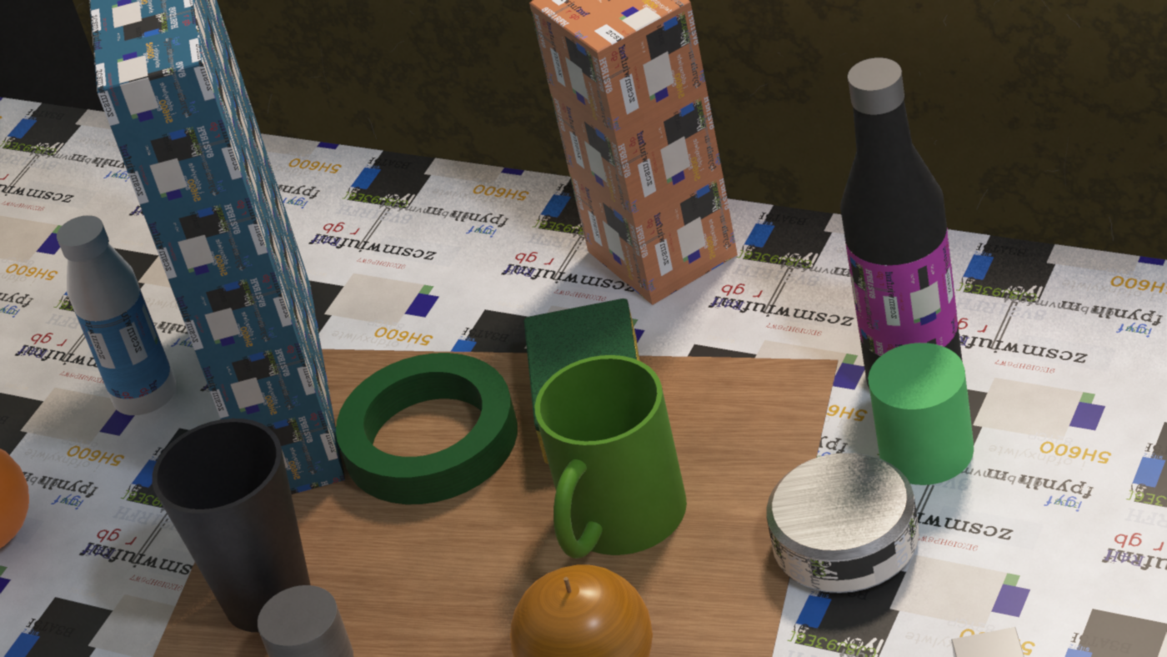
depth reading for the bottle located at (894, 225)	1.50 m
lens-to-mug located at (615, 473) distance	1.50 m
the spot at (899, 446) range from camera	1.53 m
